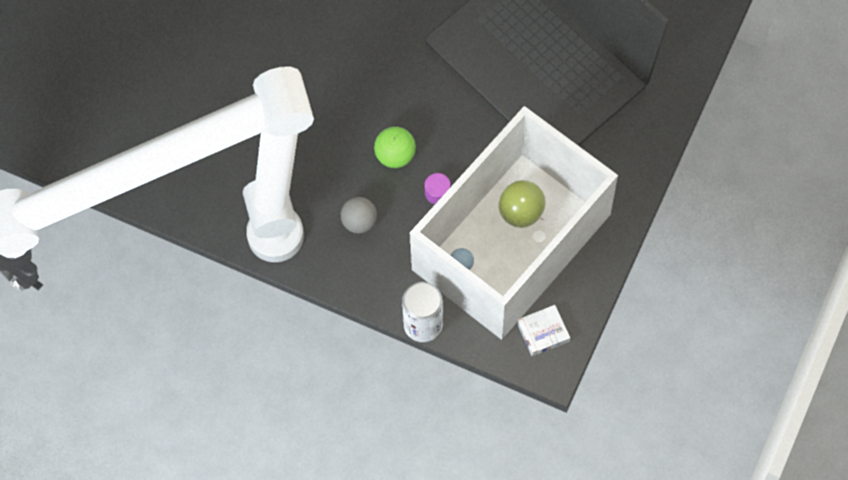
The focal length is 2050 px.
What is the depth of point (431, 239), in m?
3.489
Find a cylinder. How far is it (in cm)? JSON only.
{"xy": [436, 187], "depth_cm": 357.3}
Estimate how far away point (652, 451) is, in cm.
421.6
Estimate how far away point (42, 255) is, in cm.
439.6
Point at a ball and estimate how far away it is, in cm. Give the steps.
Location: (358, 215)
Opposite edges: (341, 215), (376, 215)
Size in the image = 376 − 341 = 35 px
Real size ≈ 6.0 cm
Depth = focal length × real size ÷ size in the image = 2050 × 6.0 ÷ 35 = 351.4 cm
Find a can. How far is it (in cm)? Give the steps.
Location: (422, 312)
Opposite edges: (403, 313), (441, 310)
Size in the image = √((441 − 403)² + (313 − 310)²) = 38 px
Real size ≈ 6.3 cm
Depth = focal length × real size ÷ size in the image = 2050 × 6.3 ÷ 38 = 339.9 cm
